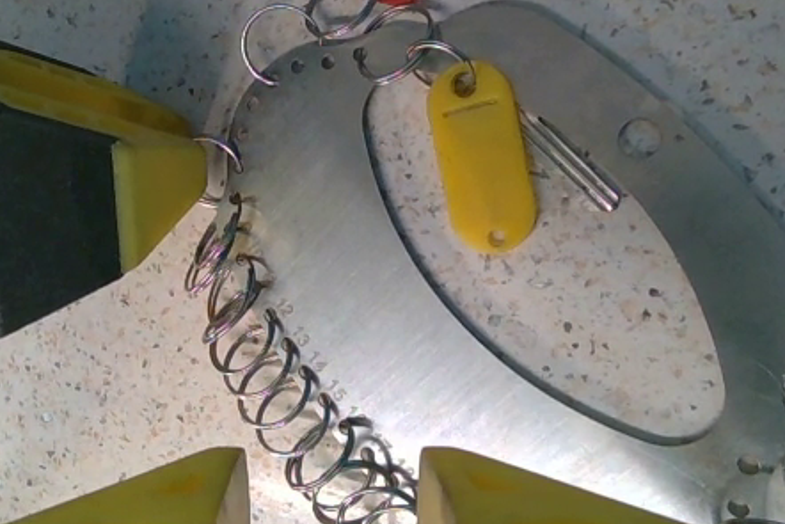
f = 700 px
Direction to move the gripper sideways, toward the yellow-headed key: right.
best vertical move in the frame to get away from the yellow-headed key: down
